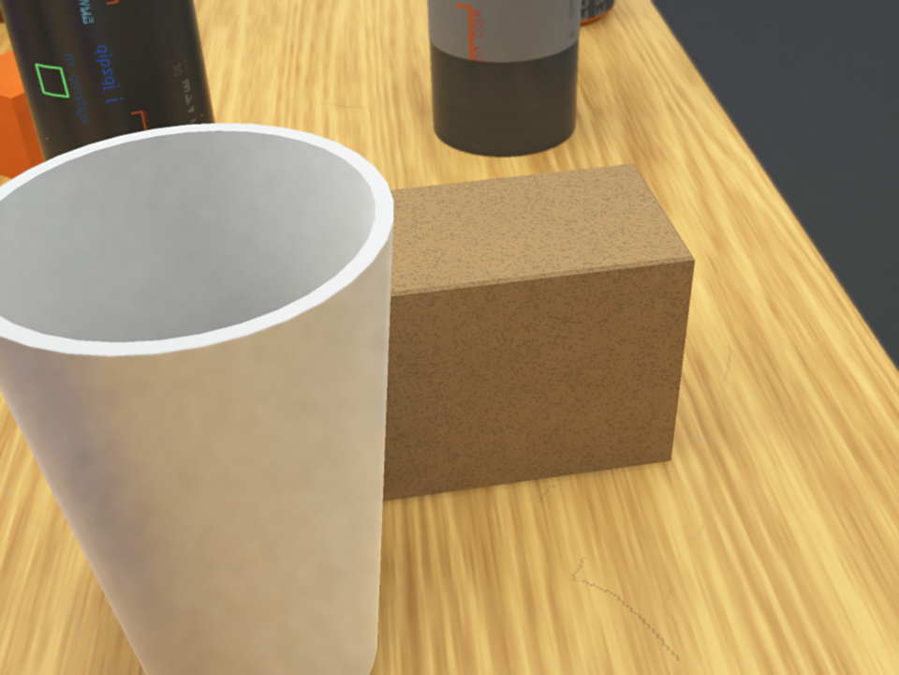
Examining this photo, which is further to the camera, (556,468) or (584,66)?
(584,66)

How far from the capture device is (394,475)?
281mm

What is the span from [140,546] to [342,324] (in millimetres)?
54

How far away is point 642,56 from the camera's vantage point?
1.683ft

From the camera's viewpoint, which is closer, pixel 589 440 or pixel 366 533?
pixel 366 533

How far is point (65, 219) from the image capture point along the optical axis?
0.673 ft

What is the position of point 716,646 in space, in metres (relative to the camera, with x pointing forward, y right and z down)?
(0.247, 0.060, 0.070)

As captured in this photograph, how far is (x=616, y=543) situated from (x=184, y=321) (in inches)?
4.70

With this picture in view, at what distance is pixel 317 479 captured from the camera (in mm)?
186

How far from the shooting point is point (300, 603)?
20.3 centimetres

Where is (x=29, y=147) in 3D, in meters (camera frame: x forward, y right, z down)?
(0.421, -0.161, -0.073)

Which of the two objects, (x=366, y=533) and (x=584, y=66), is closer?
(x=366, y=533)

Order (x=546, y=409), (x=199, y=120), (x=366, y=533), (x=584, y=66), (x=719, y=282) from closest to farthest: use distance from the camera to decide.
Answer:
(x=366, y=533)
(x=546, y=409)
(x=199, y=120)
(x=719, y=282)
(x=584, y=66)

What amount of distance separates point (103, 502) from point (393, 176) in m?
0.27

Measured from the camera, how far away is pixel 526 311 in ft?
0.84

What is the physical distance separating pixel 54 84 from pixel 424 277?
0.13m

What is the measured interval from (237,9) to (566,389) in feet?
1.27

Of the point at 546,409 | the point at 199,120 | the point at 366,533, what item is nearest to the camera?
the point at 366,533

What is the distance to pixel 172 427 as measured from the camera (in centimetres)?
16.4

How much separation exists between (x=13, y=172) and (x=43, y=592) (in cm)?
22.3

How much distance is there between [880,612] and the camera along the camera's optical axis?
25.3 cm

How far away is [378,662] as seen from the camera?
0.809ft

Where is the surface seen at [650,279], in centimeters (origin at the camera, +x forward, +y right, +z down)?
(25.7, 4.7, -1.4)
